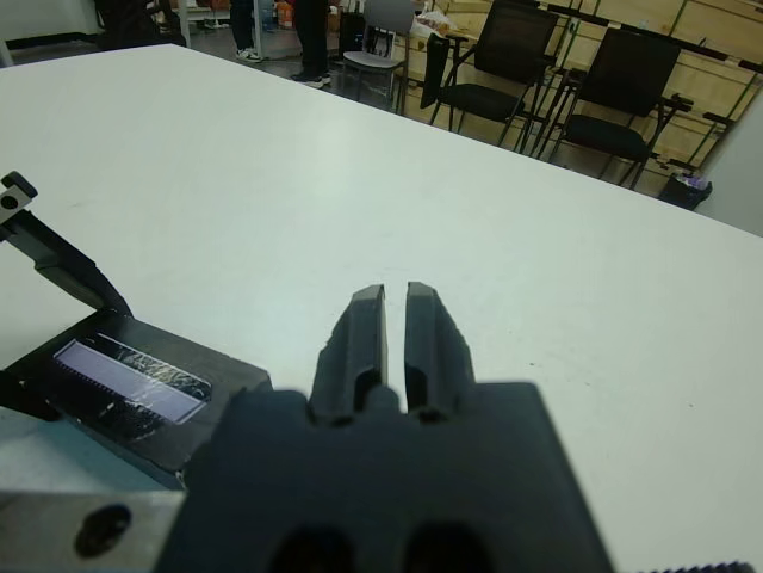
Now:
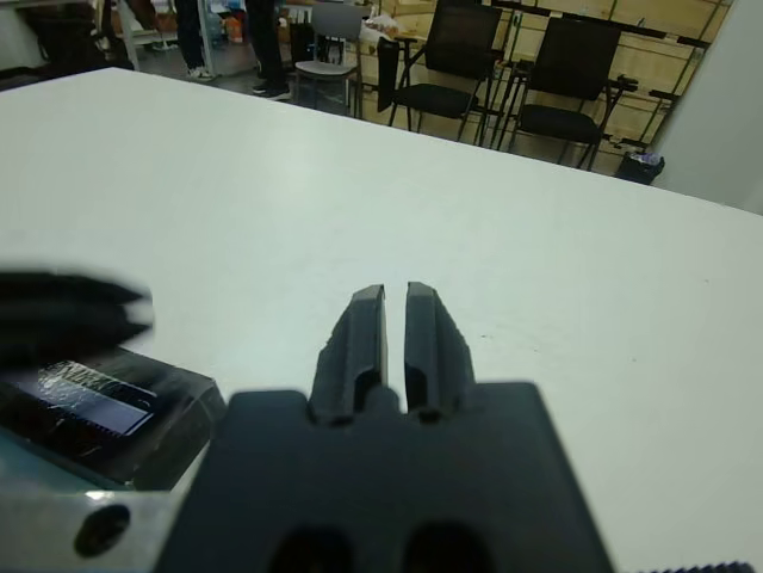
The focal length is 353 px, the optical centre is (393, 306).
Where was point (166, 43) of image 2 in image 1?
[218, 21]
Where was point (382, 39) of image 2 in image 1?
[433, 36]
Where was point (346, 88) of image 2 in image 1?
[390, 82]
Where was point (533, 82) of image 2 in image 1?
[583, 93]
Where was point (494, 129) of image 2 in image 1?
[537, 136]
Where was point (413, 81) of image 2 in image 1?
[459, 80]
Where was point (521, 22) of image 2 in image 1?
[577, 29]
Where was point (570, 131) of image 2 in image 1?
[616, 146]
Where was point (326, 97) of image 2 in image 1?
[369, 88]
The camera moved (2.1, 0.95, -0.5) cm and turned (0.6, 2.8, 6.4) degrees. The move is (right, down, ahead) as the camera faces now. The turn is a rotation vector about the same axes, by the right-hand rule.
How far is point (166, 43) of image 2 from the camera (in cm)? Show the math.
Same point in image 1: (218, 21)
Lens distortion: small
Without the rotation = (218, 21) rotated by (-0.6, -2.8, -6.4) degrees = (166, 42)
Shift in y = 42 - 43 = -1 px, too small to triangulate
Depth ≈ 302.7 cm
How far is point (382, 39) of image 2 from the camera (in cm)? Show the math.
Same point in image 1: (433, 36)
Lens distortion: small
Without the rotation = (433, 36) rotated by (-0.6, -2.8, -6.4) degrees = (386, 41)
Shift in x = 386 - 382 = 4 px, too small to triangulate
Depth ≈ 185.9 cm
